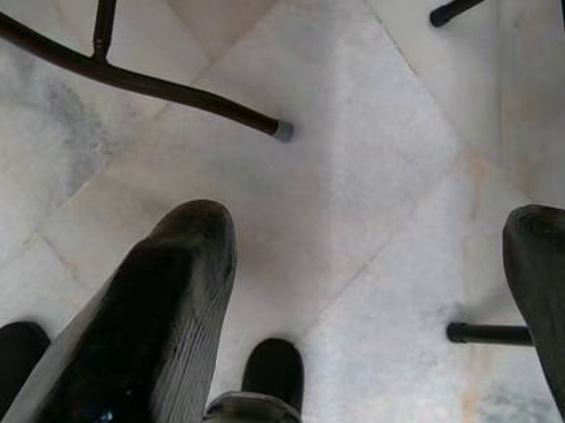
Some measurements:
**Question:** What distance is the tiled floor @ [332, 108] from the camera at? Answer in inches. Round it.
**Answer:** 27 in.

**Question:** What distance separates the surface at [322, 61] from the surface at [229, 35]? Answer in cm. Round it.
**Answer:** Roughly 13 cm in a straight line.

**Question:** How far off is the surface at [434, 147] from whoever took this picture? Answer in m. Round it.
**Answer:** Roughly 0.68 m.

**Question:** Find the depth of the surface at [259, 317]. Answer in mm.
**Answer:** The depth is 655 mm.

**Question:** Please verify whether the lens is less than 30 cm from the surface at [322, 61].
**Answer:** no

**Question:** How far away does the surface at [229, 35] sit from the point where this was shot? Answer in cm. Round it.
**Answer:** That's 71 cm.

